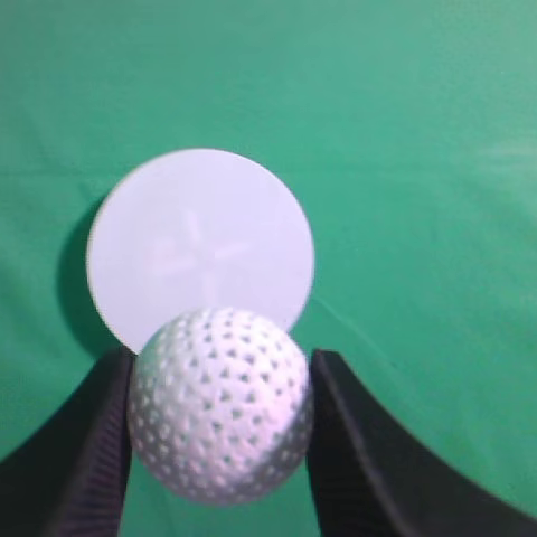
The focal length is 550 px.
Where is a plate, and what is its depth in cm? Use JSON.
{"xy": [198, 241], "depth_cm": 29.5}
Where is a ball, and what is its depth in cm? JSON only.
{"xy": [219, 420], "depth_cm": 9.8}
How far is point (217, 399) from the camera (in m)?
0.099
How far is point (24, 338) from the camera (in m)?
0.301
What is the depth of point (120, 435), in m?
0.096
